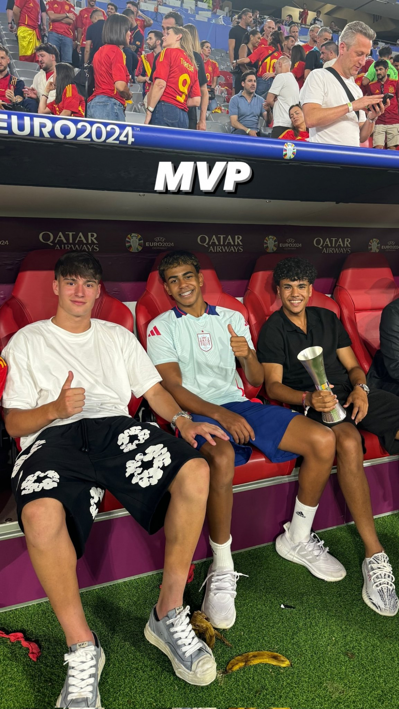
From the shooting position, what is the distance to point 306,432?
5.39 ft

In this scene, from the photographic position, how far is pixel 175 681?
48.4 inches

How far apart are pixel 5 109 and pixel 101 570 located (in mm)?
1577

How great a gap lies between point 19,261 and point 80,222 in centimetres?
37

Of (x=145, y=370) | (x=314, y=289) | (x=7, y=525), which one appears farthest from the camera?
(x=314, y=289)

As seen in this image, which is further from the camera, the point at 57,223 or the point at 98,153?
the point at 57,223

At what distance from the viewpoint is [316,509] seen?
6.01 ft

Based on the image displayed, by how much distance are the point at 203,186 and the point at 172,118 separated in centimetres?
27

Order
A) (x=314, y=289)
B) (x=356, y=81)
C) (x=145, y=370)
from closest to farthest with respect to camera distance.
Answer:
(x=145, y=370) < (x=356, y=81) < (x=314, y=289)

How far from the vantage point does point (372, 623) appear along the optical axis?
144cm

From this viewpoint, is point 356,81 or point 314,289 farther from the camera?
point 314,289

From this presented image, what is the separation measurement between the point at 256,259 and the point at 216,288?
1.70 feet

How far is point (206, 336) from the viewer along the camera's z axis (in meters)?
1.95

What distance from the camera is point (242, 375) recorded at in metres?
2.12

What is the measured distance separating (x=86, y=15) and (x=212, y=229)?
3.98 ft

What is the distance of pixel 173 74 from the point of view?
1756mm

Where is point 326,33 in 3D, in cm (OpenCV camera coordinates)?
(59, -150, 206)

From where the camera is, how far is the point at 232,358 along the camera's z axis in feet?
6.47

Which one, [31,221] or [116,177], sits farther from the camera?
[31,221]

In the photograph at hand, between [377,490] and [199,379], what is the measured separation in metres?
0.95

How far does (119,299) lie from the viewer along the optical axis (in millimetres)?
2387

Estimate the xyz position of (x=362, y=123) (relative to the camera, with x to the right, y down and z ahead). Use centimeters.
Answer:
(77, -109, 208)

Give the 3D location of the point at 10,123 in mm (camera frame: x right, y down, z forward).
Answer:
(-577, -705, 1342)
